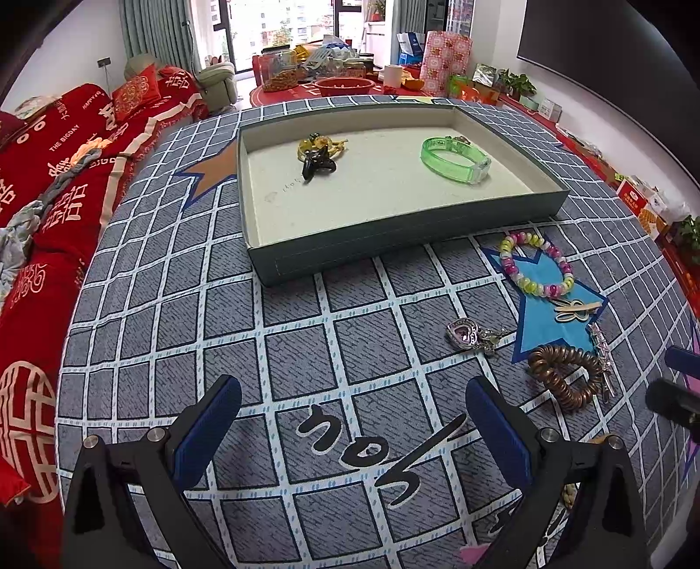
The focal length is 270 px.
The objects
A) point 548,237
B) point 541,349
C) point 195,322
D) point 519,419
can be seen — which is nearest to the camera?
point 519,419

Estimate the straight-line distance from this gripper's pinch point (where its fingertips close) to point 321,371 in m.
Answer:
0.016

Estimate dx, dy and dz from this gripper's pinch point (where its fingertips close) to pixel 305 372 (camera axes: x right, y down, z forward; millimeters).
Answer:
(-24, 2, 3)

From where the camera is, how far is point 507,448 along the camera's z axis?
0.069 m

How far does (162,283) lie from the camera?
0.164 m

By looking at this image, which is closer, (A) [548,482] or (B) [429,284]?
(A) [548,482]

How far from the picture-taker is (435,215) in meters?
0.156

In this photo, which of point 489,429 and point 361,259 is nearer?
point 489,429

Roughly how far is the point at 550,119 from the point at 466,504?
237.4 cm

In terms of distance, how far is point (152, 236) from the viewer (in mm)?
194

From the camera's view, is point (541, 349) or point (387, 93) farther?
point (387, 93)

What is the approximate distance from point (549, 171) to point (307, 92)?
3.060 feet

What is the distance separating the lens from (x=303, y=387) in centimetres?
12.9

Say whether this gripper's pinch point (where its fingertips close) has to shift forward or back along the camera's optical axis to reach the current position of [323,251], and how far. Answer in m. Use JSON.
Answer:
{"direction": "forward", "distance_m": 0.020}

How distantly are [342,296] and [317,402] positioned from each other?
6.3 cm

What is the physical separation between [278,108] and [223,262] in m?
0.349

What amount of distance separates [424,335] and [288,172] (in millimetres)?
190

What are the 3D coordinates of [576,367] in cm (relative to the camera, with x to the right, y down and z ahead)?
(14.9, 4.5, 13.0)

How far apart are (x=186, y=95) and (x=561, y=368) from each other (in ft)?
7.343

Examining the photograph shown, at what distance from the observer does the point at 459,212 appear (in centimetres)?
16.2

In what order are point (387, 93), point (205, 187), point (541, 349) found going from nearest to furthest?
1. point (541, 349)
2. point (205, 187)
3. point (387, 93)

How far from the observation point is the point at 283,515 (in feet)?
0.306

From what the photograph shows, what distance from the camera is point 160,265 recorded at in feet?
0.570

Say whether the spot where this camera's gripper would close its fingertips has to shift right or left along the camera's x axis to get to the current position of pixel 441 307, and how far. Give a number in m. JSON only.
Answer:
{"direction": "right", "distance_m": 0.052}

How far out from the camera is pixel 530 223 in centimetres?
20.2

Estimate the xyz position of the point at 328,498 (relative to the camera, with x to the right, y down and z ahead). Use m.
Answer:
(-0.011, 0.091, 0.100)

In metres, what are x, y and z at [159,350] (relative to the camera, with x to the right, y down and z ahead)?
(-0.122, 0.032, 0.137)
